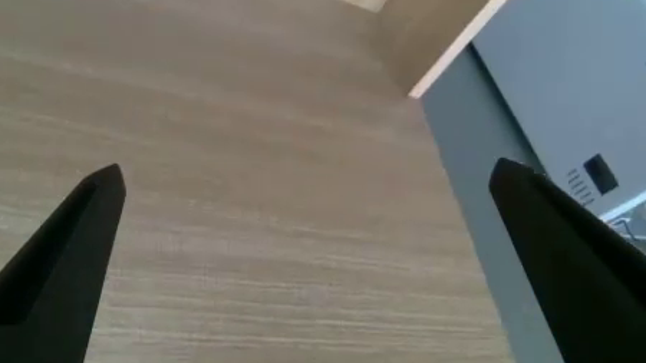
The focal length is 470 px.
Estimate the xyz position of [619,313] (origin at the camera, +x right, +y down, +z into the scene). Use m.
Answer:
(0.049, 0.022, 0.084)

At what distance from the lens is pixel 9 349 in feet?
0.209

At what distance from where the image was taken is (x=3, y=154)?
261mm

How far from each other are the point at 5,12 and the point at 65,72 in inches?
2.68

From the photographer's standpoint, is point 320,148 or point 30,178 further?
point 320,148

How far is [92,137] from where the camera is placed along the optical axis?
30.1 cm

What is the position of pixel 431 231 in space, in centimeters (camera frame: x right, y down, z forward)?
(9.4, 4.5, 43.1)

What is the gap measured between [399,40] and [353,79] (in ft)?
0.270

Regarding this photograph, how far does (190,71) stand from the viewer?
1.273 ft

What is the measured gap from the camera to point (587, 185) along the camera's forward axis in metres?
1.946

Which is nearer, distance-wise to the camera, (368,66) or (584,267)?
(584,267)

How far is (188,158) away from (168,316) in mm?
121

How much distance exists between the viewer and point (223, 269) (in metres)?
0.296

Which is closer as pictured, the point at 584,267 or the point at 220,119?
the point at 584,267

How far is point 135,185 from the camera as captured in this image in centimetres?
29.7

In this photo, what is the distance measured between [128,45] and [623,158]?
1951mm

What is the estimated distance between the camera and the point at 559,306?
9.9 centimetres

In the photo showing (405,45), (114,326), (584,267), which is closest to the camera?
(584,267)

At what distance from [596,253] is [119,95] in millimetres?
322

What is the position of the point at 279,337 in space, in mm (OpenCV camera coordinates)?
(-29, 99, 290)

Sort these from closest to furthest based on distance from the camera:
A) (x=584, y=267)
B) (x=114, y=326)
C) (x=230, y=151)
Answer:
(x=584, y=267) → (x=114, y=326) → (x=230, y=151)

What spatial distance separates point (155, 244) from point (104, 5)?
23.0 centimetres

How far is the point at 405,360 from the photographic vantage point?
1.093ft
